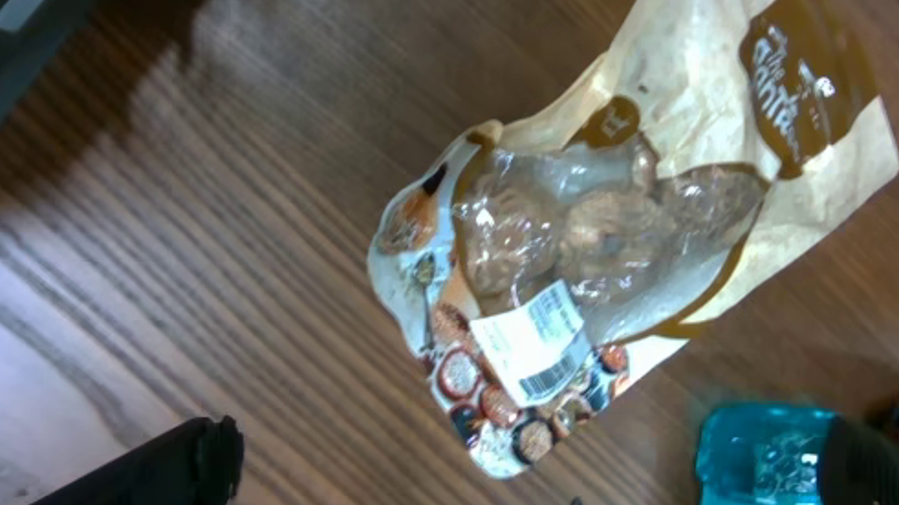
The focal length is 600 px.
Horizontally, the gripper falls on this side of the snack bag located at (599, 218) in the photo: left
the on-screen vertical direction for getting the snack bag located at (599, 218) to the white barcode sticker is down
